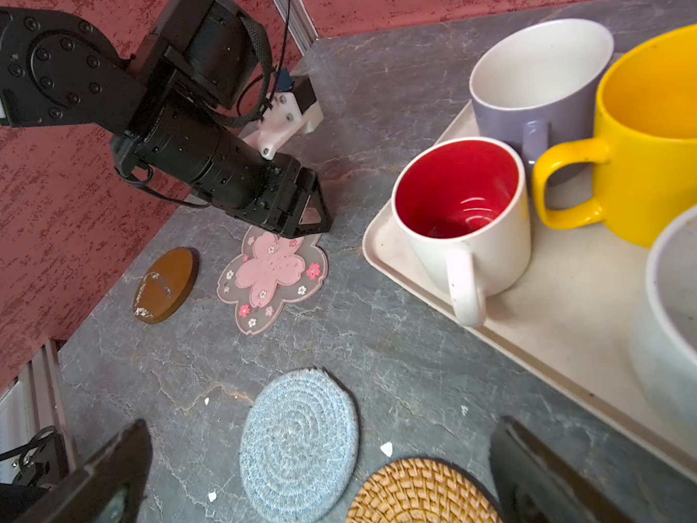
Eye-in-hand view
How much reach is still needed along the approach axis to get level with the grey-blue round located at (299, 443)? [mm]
117 millimetres
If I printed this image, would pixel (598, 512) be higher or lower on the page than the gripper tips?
lower
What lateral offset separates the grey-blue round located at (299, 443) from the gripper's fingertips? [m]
0.011 metres left
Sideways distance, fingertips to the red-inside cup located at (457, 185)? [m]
0.114 metres right
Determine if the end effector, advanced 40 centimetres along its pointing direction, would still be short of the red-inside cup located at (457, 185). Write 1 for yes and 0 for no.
0
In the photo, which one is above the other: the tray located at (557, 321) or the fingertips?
the tray located at (557, 321)
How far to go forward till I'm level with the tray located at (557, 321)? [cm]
12.2 centimetres
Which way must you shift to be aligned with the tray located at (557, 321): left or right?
right
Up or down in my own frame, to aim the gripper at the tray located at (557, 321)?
down
